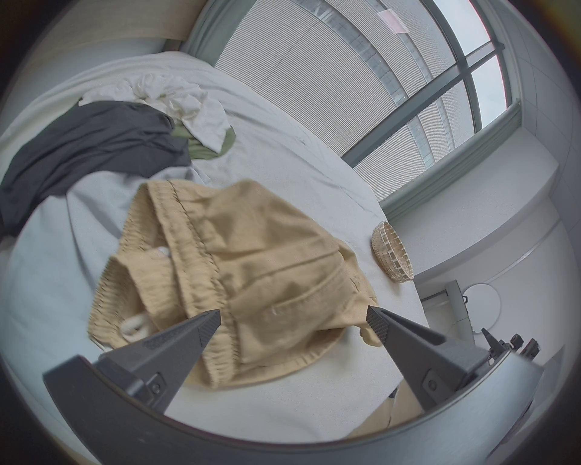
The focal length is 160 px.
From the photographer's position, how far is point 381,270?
511mm

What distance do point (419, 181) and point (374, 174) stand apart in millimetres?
551

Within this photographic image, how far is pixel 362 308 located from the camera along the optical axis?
0.706ft

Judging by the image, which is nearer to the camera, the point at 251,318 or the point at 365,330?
the point at 251,318

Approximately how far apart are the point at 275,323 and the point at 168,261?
0.102 m

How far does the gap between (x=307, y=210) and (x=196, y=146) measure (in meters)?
0.281

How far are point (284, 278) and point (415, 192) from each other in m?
2.041

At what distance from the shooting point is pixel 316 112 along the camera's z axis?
3.444 feet

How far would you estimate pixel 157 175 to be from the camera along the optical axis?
0.505 feet

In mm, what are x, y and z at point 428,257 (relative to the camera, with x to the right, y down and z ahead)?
(1586, 281, 1420)

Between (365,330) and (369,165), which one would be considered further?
(369,165)

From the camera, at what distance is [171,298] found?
101 mm

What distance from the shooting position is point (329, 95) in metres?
0.942

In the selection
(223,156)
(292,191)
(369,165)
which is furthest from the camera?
(369,165)

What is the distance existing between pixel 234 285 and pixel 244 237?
0.141 feet

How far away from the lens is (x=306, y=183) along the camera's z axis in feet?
1.539

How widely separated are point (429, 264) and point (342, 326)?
76.92 inches

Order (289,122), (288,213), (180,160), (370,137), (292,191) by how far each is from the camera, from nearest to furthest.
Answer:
(288,213), (180,160), (292,191), (289,122), (370,137)

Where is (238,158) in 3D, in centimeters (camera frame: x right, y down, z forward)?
(-11.5, -16.7, 32.4)

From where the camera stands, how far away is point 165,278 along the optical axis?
0.341 ft

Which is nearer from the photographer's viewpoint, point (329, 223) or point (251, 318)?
point (251, 318)

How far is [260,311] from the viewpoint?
4.23 inches

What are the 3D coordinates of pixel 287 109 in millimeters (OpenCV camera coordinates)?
(-17, -943, 1012)
